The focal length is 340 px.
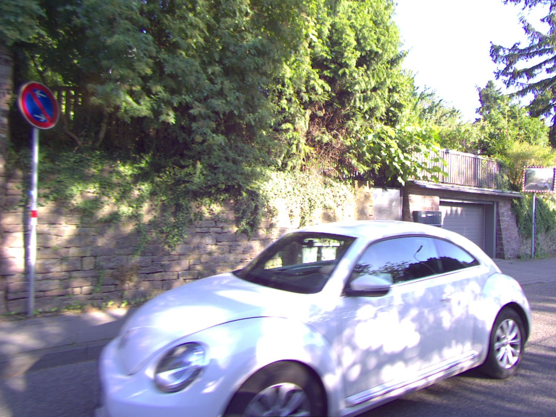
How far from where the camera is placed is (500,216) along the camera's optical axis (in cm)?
1233

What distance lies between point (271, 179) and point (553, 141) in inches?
868

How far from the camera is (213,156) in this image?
5965 mm

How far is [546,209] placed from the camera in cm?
1409

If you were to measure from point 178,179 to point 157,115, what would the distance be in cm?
109

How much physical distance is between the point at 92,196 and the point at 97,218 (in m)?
0.35

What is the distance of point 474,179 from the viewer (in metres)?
11.8

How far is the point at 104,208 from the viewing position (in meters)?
5.59

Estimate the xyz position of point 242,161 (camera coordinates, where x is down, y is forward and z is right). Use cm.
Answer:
(-85, 654, -66)

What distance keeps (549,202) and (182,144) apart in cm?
1598

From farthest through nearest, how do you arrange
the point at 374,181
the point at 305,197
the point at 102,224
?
the point at 374,181
the point at 305,197
the point at 102,224

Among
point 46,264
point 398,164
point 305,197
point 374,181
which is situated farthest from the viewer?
point 374,181

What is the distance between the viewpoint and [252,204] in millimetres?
6861

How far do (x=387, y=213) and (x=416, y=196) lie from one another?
1.16 m

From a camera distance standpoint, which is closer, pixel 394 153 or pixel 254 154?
pixel 254 154

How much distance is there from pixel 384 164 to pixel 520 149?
7453 mm

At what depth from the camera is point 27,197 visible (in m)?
5.10

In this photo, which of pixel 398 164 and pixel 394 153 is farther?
pixel 398 164

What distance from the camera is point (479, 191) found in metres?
11.2

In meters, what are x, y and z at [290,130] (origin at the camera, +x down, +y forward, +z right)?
(-1.63, 7.39, 0.27)

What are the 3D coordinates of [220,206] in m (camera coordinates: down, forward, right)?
(-0.04, 6.56, -1.08)

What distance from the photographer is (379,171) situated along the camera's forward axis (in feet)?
30.6
